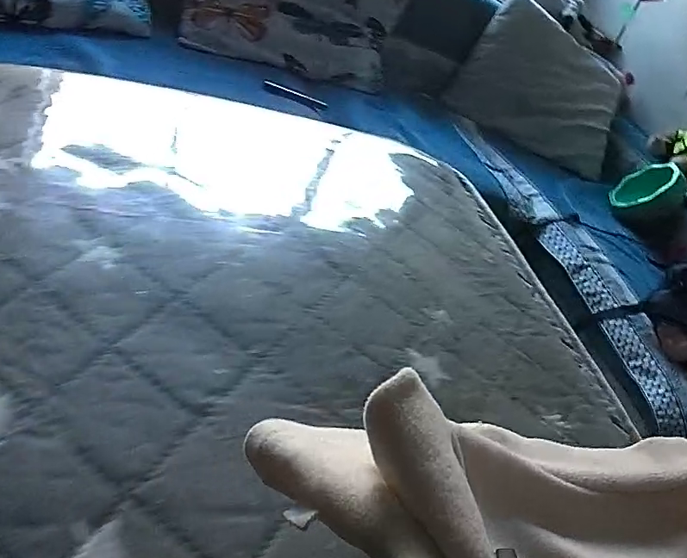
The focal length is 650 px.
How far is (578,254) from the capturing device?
4.939ft

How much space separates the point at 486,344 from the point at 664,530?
21.2 cm

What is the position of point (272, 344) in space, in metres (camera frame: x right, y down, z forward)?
(-0.035, 0.032, 0.316)

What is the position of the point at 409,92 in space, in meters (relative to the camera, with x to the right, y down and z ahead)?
(0.184, -0.578, 1.899)

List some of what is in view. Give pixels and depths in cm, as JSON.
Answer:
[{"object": "grey quilted table", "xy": [110, 339], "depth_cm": 27.4}, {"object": "cream cloth garment", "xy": [628, 503], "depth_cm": 18.8}, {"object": "green bowl", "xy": [645, 192], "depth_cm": 188.2}]

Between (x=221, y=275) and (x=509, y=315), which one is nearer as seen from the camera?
(x=221, y=275)

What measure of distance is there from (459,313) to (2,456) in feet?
0.949

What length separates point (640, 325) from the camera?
52.78 inches

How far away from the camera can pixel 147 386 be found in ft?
0.865

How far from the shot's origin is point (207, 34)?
5.099 ft

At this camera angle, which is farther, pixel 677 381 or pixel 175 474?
pixel 677 381

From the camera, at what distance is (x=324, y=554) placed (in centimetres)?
23.2

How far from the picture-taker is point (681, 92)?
82.59 inches

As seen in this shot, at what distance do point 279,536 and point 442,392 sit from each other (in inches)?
5.52

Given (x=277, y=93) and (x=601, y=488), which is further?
(x=277, y=93)

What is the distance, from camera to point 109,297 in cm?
29.4

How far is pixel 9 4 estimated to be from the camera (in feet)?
3.907

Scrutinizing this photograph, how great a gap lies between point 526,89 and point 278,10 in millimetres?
828
